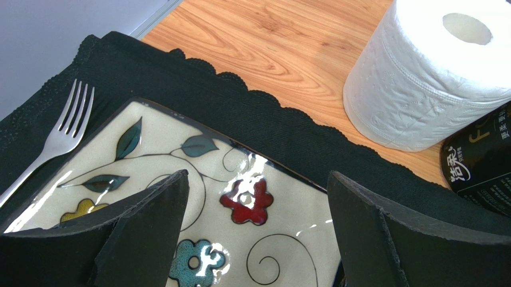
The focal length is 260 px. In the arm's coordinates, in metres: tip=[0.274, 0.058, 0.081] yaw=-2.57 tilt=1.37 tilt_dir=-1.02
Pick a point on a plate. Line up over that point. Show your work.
Plate: at (180, 155)
Where the gripper would land: (250, 204)
Offset right in the picture ≈ -0.057 m
Offset up in the picture ≈ 0.037 m
Picture right, in the arm's axes = (cos(yaw), sin(yaw)) = (cos(-2.57), sin(-2.57)) = (-0.841, -0.541)
Picture up, in the arm's axes = (-sin(yaw), cos(yaw)) = (0.541, -0.841)
Move = offset right × picture right + offset up × picture up = -0.057 × (-0.841, -0.541) + 0.037 × (0.541, -0.841) = (0.068, 0.000) m
New position = tip + move = (0.274, 0.058) + (0.068, 0.000) = (0.342, 0.058) m
Length of the move = √(0.068² + 0.000²) = 0.068 m
Already lined up (within 0.02 m)? 0.068 ≥ 0.02, so no
